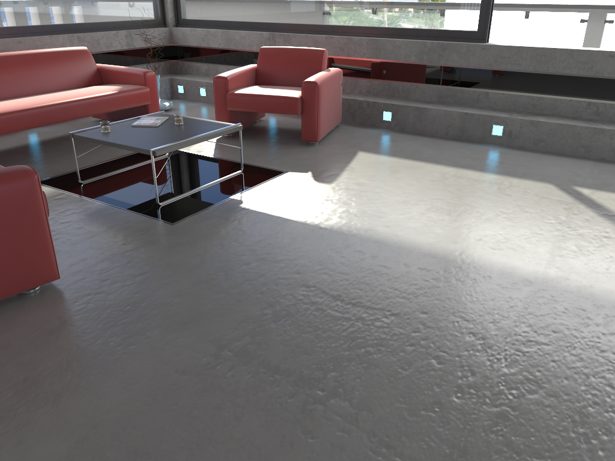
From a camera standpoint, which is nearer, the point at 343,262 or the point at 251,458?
the point at 251,458

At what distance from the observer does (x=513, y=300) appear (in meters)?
2.80

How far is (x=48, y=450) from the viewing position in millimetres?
1876

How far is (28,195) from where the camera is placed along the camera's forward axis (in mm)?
2639

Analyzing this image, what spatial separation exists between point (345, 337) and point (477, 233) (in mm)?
1533

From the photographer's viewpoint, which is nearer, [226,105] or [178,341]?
[178,341]

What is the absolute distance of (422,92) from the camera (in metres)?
6.30

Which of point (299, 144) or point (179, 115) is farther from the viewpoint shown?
point (299, 144)

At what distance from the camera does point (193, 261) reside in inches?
126

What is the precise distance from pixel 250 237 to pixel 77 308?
1174mm

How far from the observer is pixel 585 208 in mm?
3998

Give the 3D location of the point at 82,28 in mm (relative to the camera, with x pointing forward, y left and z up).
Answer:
(6940, 2931, 2633)

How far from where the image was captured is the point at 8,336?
2.49 meters

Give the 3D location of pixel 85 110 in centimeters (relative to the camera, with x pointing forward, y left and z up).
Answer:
(523, 218, 118)

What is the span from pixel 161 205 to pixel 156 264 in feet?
3.18

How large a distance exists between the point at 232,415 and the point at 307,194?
243 cm

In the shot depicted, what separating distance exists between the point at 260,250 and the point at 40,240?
1.24m

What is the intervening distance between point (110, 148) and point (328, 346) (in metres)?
3.92

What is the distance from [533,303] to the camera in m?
2.78

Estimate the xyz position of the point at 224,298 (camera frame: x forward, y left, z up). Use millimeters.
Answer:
(2805, 435, -359)

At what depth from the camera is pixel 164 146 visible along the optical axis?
3920 millimetres

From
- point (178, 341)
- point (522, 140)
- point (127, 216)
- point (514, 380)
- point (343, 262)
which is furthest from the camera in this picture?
point (522, 140)

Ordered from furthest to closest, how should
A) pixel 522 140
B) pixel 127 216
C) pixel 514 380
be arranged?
pixel 522 140, pixel 127 216, pixel 514 380
